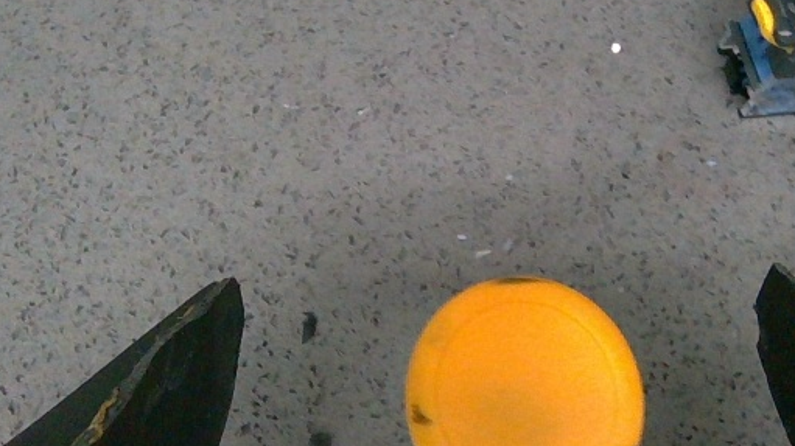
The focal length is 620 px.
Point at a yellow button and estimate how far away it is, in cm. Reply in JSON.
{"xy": [523, 387], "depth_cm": 9.5}
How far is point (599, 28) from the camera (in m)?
0.22
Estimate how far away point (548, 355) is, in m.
0.10
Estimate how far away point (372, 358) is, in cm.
17.2
